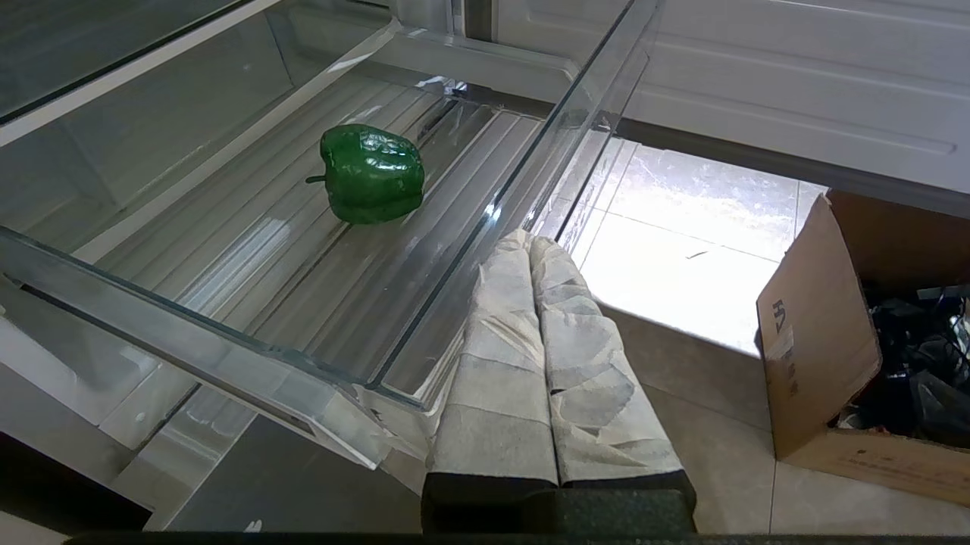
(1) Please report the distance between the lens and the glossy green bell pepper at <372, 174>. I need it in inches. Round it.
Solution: Maybe 15 inches.
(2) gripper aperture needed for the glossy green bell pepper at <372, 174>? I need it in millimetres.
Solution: Something like 82 millimetres.
